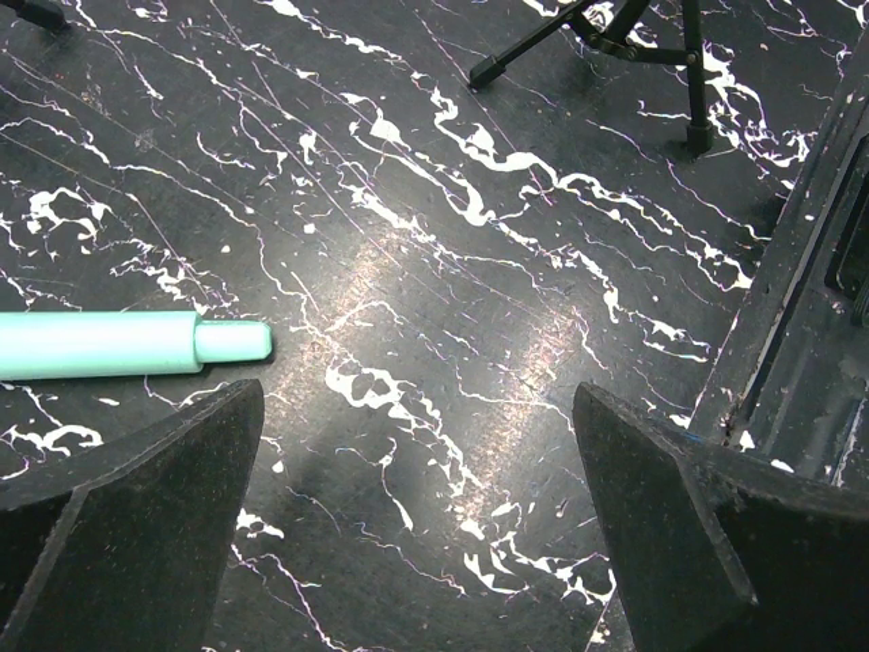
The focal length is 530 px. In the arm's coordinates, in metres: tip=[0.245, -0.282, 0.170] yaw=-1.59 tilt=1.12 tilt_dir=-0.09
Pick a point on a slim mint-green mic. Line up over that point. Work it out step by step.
Slim mint-green mic: pixel (44, 345)
Where the gripper would land: (379, 426)
Error right in the picture ≈ -0.164 m
Error up in the picture ≈ 0.032 m
Picture right, in the arm's axes = (cos(yaw), sin(yaw)) = (cos(-1.59), sin(-1.59)) = (-0.019, -1.000)
Picture up, in the arm's axes = (-sin(yaw), cos(yaw)) = (1.000, -0.019)
Move = error right * picture right + error up * picture up = -0.164 * (-0.019, -1.000) + 0.032 * (1.000, -0.019) = (0.035, 0.163) m
New position = tip + move = (0.245, -0.282) + (0.035, 0.163) = (0.280, -0.119) m
Distance to move = sqrt(0.035^2 + 0.163^2) = 0.167 m
Already lined up (within 0.02 m)? 0.167 >= 0.02, so no
